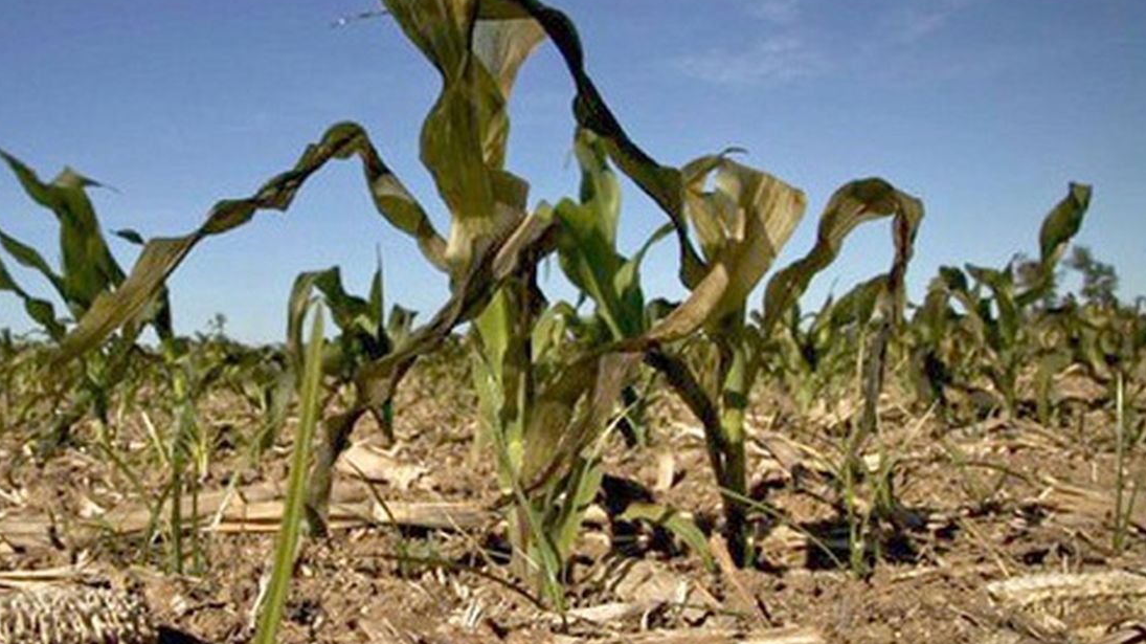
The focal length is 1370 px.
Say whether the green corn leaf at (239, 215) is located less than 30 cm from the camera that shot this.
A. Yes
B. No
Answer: B.
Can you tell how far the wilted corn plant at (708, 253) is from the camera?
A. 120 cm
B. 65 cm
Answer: B.
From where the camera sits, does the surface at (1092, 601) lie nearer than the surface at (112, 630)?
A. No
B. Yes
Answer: A.
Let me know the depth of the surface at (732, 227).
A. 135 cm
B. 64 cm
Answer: B.
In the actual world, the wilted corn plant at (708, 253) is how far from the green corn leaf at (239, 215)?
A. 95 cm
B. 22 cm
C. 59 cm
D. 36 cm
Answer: B.
